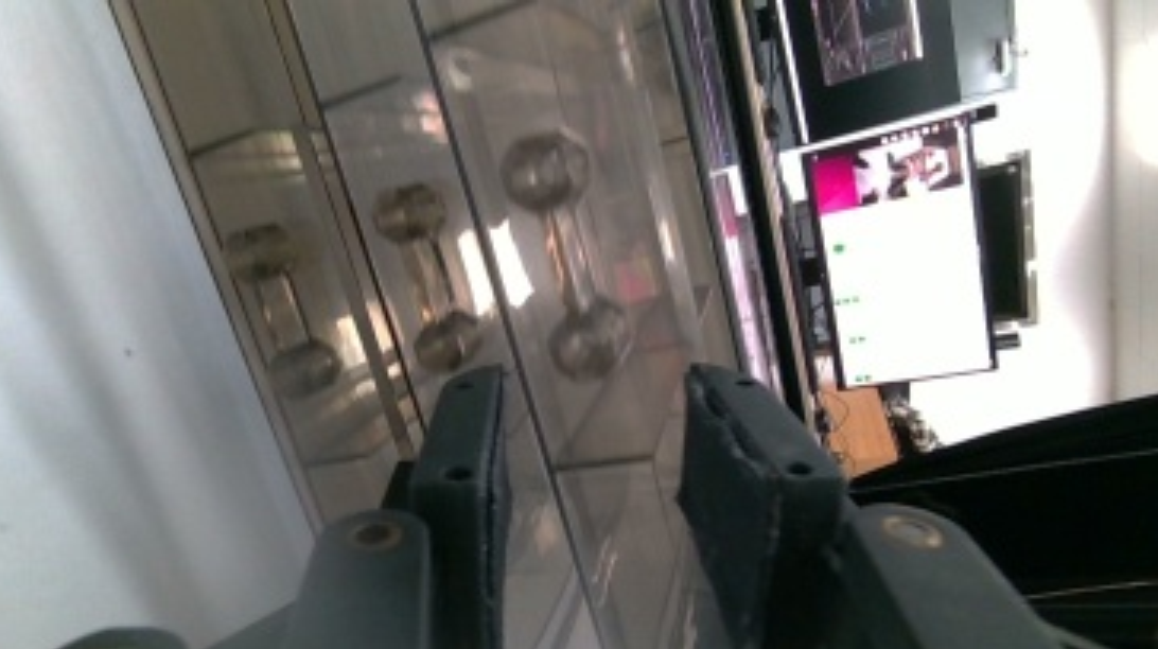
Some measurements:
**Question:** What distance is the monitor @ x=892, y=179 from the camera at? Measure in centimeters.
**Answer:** Depth: 145.7 centimeters.

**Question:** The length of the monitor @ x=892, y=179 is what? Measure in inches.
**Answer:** It measures roughly 21.4 inches.

